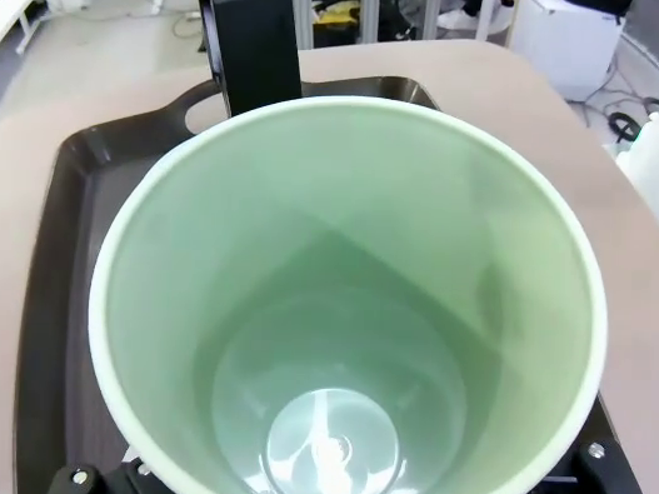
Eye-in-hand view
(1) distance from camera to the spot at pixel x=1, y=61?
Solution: About 2.256 meters
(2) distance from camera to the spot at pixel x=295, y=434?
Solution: About 0.154 meters
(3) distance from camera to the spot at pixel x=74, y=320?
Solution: About 0.238 meters
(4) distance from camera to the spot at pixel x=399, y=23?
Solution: About 1.835 meters
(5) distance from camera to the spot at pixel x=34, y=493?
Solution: About 0.163 meters
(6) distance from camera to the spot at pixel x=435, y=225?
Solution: About 0.116 meters
